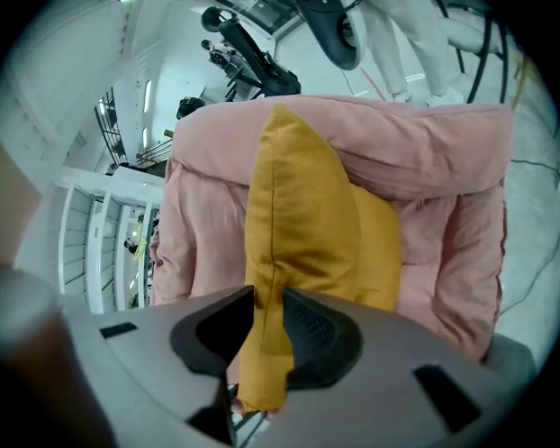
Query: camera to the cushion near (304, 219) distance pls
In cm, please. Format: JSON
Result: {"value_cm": 10.8}
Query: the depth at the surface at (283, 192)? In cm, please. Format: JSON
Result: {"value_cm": 10.8}
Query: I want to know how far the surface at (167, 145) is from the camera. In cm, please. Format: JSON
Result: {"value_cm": 312.6}
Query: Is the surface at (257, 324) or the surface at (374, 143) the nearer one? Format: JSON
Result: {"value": "surface at (257, 324)"}
